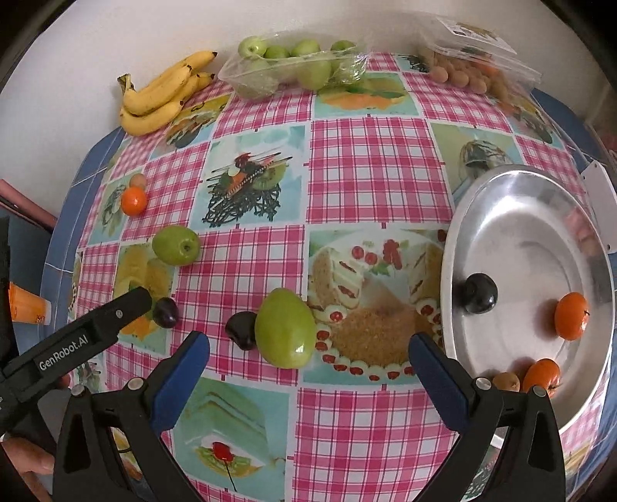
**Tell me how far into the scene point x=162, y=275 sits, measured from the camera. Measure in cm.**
20.5

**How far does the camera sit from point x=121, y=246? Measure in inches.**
9.2

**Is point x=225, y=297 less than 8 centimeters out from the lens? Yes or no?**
No.

